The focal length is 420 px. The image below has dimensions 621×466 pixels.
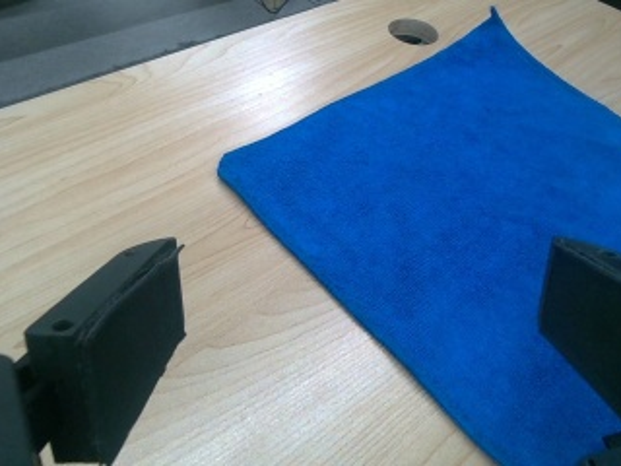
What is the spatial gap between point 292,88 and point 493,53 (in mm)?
197

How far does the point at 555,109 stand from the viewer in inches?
13.54

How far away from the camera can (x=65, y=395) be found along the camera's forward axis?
6.2 centimetres

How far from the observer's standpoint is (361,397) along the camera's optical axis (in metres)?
0.197

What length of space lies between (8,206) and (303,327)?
18.7 cm

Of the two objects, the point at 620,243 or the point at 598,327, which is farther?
the point at 620,243

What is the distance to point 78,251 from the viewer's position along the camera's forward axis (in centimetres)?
23.2

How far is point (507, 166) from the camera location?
299mm

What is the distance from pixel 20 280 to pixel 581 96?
0.433 meters

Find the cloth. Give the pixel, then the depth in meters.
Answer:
[503, 166], 0.298 meters

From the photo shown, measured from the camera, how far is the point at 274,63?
355 millimetres

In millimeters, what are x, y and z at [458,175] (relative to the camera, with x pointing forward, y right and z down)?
(289, 102, -39)

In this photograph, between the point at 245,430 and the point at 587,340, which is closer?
the point at 587,340

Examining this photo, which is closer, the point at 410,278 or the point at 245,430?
the point at 245,430

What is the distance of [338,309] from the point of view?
0.733 ft

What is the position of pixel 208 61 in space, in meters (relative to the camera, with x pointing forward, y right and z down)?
(0.349, -0.084, -0.142)

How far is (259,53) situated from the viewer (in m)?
0.361
